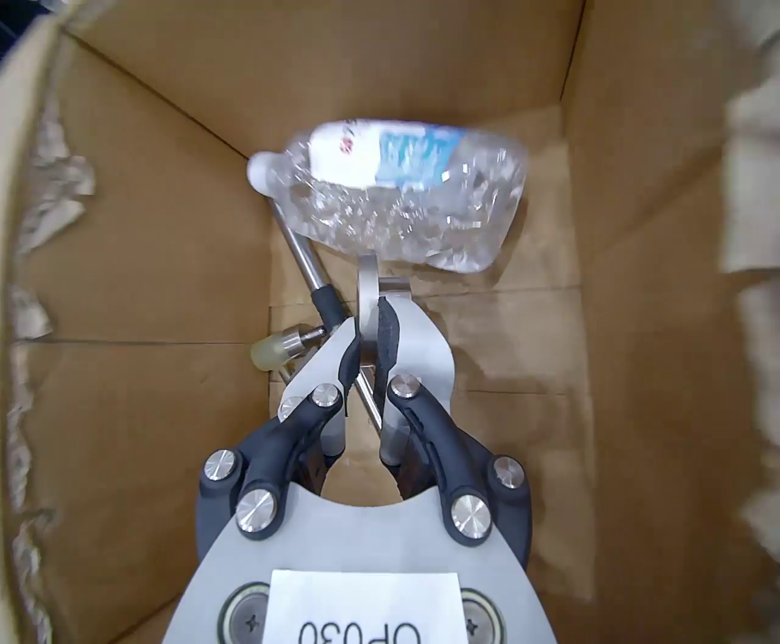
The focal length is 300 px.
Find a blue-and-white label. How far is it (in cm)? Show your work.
Position in the image: (382, 155)
Endpoints: (385, 186), (386, 121)
Span in pixels = √((386 - 385)² + (186 - 121)²) = 65 px
Physical span ≈ 3.4 cm
Distance = focal length · physical span / span in pixels = 300 · 3.4 / 65 = 15.7 cm
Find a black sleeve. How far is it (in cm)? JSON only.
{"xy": [328, 306], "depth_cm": 20.4}
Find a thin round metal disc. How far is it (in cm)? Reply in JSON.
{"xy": [365, 288], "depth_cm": 12.1}
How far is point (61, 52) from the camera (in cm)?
11.4
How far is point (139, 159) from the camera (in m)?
0.149
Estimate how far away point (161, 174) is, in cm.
15.9
